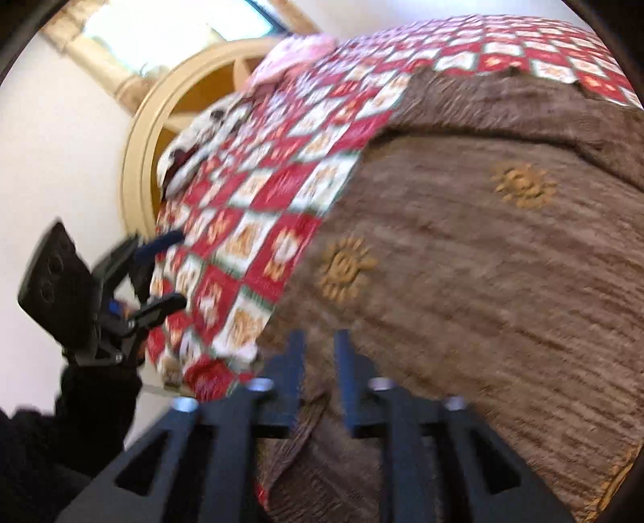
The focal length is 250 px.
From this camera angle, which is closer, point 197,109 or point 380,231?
point 380,231

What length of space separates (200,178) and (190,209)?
0.188 m

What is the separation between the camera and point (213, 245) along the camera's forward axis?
1.100 feet

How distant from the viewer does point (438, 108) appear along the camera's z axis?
7.52 inches

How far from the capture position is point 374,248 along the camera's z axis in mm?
166

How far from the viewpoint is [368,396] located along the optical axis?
0.237 ft

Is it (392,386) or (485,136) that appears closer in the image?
(392,386)

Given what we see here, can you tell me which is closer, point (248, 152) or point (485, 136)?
point (485, 136)

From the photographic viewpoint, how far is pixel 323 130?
34.0 cm

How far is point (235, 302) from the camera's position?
0.245 metres

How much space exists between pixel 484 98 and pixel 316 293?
26.4 centimetres

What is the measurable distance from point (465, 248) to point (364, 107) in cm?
30.4

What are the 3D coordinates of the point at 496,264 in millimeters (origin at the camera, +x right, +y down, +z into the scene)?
(100, -6, 110)

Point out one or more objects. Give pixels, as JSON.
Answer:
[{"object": "dark sleeve", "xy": [96, 398]}]

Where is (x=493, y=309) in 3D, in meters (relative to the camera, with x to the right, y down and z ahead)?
(0.091, 0.018, 0.102)

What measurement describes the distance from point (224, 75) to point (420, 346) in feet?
5.308

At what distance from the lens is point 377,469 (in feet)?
0.324

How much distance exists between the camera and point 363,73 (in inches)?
16.72
